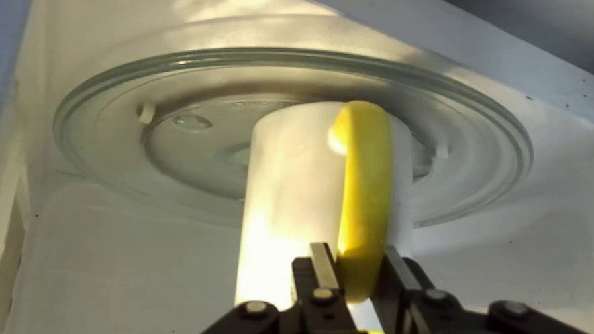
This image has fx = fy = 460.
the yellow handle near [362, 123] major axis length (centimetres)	7
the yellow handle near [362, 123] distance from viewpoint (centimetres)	16
